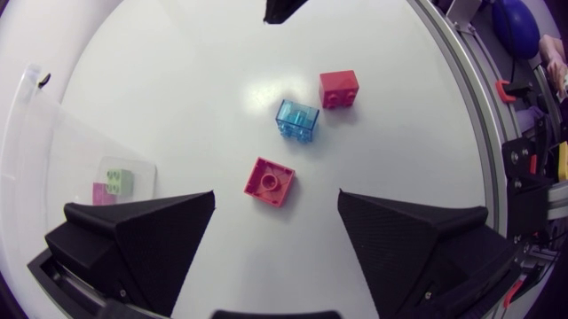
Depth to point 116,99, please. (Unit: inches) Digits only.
9.8
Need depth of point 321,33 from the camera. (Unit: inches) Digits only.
8.5
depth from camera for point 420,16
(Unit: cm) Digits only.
20.2
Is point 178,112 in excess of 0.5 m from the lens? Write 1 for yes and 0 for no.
0
